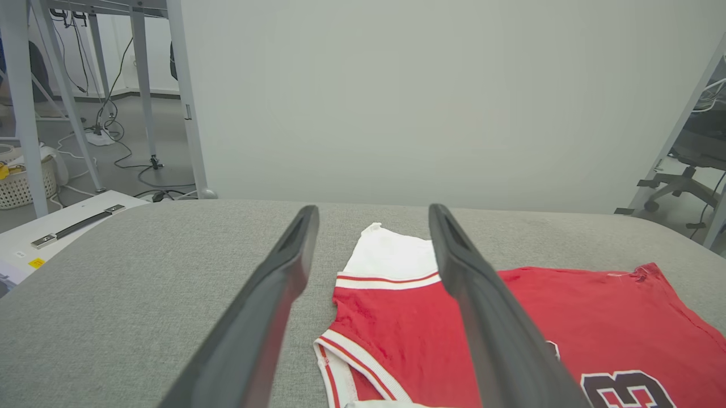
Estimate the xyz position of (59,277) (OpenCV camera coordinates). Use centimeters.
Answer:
(-32.0, 8.8, 27.4)

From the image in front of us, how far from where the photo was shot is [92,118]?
174.5cm

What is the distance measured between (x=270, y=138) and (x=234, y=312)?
0.533 metres

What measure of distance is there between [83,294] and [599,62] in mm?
896

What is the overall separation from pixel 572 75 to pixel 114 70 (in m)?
3.031

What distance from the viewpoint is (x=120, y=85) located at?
225.3 centimetres

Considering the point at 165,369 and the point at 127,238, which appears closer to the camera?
the point at 165,369

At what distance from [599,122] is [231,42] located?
78.0 cm

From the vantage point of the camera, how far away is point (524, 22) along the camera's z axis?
19.78 inches

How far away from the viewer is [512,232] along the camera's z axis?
1.402ft

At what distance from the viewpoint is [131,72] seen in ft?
7.398

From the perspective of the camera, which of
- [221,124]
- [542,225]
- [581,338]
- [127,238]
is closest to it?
[581,338]

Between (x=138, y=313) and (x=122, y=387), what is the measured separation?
0.070 meters

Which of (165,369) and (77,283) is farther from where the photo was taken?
(77,283)

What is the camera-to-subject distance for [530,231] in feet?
1.428

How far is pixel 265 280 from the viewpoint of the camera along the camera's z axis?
7.4 centimetres

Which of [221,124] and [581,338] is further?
[221,124]

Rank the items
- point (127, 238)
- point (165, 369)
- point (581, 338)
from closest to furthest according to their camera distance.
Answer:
point (165, 369) → point (581, 338) → point (127, 238)

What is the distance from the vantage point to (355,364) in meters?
0.210

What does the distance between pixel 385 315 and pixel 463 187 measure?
18.87 inches

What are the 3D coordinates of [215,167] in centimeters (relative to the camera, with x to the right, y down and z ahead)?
(-31.4, -5.8, 58.8)

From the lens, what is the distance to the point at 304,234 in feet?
0.300

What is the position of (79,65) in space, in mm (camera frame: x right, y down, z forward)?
(-2058, -941, 1893)
